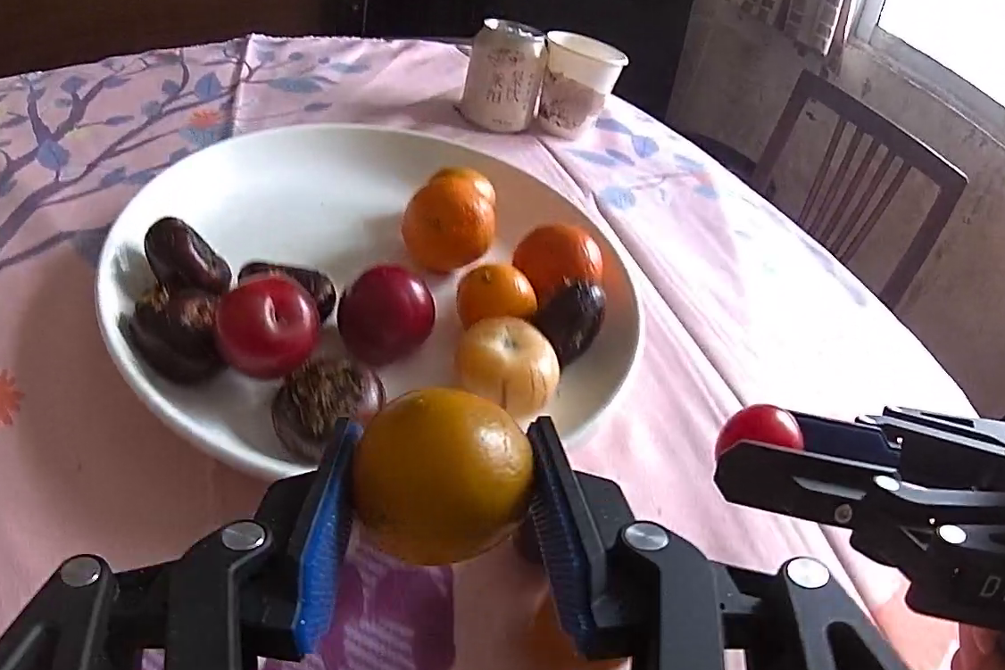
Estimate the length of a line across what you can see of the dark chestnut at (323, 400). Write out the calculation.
Actual size ≈ 4.0 cm
Opposite edges: (279, 437), (365, 366)
Apparent size = √((365 - 279)² + (437 - 366)²) = 112 px
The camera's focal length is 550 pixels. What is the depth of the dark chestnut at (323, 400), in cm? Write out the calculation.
Depth = focal length · actual size / apparent size = 550 · 4.0 / 112 = 19.6 cm
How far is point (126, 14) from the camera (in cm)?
85.5
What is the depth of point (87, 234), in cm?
26.8
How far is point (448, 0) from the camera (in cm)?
107.6
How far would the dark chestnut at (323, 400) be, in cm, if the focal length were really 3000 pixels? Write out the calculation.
Depth = focal length · actual size / apparent size = 3000 · 4.0 / 112 = 107.1 cm
